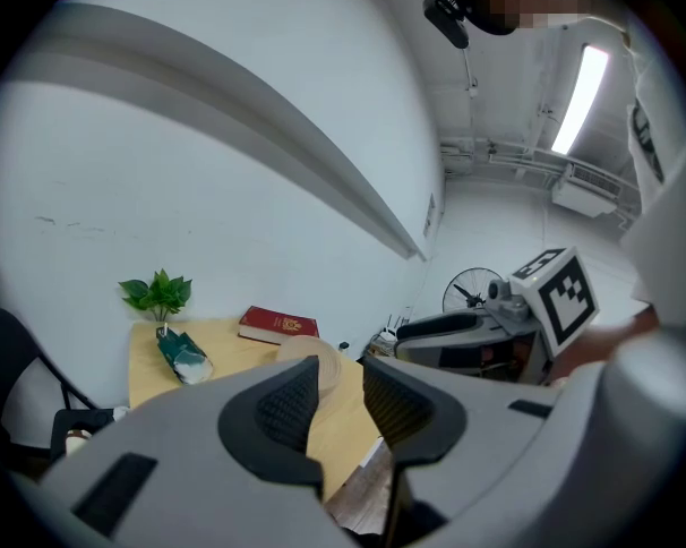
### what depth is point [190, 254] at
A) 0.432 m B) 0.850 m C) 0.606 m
A

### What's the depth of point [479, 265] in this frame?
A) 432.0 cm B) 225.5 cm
B

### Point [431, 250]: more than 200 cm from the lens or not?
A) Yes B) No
A

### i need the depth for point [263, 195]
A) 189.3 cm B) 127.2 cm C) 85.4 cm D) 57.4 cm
D

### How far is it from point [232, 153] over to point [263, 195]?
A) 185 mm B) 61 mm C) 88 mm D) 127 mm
A

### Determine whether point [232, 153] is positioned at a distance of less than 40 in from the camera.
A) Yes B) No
A

